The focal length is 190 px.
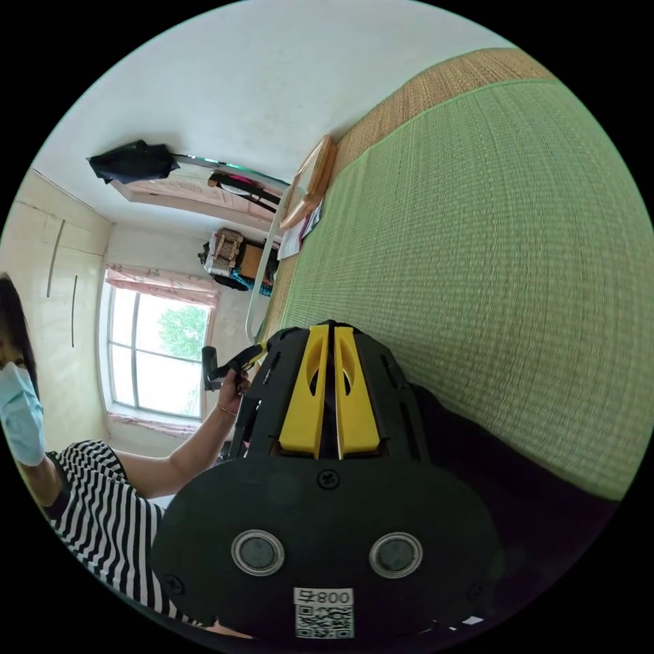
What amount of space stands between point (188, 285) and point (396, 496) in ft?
11.629

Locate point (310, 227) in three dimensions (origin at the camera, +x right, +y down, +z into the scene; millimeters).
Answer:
(-66, -380, 622)

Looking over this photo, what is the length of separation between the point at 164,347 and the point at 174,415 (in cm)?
155.5

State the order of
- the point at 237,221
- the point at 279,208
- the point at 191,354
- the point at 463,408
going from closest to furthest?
the point at 463,408 → the point at 279,208 → the point at 237,221 → the point at 191,354

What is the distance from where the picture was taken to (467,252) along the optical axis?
16.5 cm

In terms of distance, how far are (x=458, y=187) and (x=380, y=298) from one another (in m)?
0.200

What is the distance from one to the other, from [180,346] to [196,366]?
50.1 centimetres

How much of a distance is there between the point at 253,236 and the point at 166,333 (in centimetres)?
241.0

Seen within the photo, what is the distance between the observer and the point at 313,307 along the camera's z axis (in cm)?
50.2

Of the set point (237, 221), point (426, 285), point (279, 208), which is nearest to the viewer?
point (426, 285)

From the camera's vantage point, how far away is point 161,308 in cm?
261.0

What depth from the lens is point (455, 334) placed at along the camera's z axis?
17.2 cm

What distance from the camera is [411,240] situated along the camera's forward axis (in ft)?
0.785

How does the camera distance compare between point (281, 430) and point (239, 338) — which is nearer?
point (281, 430)

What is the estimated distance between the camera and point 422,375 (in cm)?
19.9

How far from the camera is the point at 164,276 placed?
237.8 cm

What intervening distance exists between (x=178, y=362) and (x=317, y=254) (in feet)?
12.705

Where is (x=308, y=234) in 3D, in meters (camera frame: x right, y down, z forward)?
(-0.077, -0.373, 0.660)

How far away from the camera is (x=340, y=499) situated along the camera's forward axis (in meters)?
0.040

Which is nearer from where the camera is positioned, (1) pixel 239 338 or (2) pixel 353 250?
(2) pixel 353 250

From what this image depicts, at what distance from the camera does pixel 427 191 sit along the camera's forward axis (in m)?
0.215

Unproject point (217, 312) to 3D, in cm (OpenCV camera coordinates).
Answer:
(-192.8, -36.7, 297.0)

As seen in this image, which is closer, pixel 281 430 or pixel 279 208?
pixel 281 430
